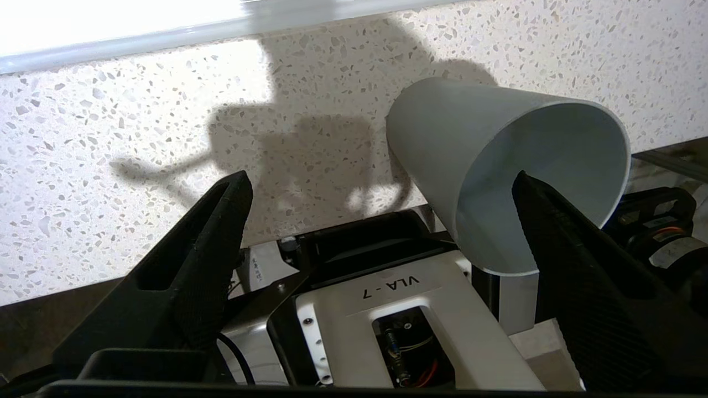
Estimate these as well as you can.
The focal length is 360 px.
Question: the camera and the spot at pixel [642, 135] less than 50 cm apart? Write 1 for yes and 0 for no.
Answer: 1

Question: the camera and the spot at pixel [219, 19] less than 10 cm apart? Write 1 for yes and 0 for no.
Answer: 0

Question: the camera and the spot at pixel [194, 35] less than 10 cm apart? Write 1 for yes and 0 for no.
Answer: 0

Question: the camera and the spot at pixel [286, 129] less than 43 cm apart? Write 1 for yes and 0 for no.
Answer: 1

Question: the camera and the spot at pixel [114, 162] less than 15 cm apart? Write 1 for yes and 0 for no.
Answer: 0

